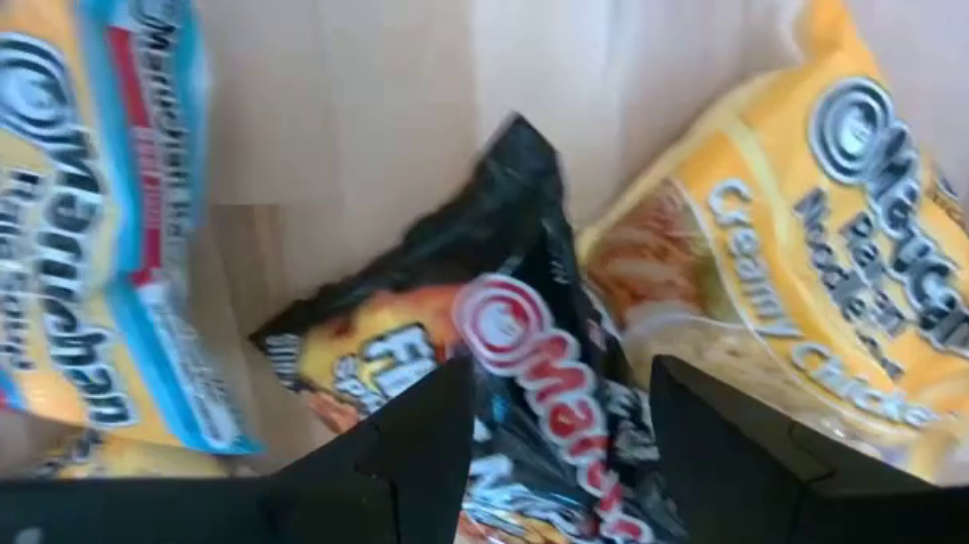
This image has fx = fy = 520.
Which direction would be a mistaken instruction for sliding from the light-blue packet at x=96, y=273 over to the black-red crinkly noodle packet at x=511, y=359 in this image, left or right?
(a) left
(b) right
(a)
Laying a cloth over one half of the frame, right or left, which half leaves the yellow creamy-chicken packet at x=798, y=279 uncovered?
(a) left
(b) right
(a)
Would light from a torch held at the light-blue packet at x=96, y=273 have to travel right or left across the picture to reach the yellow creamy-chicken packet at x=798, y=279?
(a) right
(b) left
(a)
